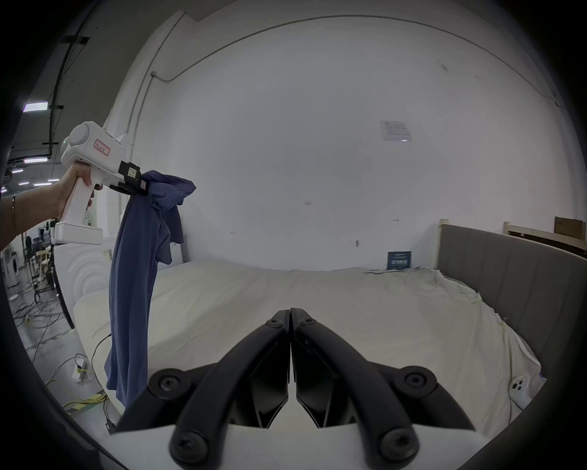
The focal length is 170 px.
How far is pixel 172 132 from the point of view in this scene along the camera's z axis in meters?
1.568

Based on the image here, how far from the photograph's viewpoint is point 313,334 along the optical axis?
74mm

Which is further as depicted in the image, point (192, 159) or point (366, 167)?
point (192, 159)

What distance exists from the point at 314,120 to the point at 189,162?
1311mm

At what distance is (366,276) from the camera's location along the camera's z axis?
0.978 meters

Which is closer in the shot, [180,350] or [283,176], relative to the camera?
[180,350]

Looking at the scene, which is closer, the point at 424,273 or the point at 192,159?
the point at 424,273

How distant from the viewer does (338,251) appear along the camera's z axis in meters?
1.184

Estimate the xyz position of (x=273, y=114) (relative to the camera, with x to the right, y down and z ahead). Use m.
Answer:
(-0.165, -0.988, 1.193)

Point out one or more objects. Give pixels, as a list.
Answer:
- shirt [133,285]
- grey headboard [507,280]

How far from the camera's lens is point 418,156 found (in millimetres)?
927

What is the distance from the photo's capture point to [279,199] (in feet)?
4.160

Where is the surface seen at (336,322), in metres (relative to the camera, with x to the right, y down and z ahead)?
(0.158, 0.317, 0.575)

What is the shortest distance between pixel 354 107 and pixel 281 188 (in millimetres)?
844

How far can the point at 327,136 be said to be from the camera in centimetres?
110.3

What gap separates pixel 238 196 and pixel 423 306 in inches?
56.18

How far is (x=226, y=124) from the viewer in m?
1.330

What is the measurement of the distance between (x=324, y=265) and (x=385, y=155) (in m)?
0.894
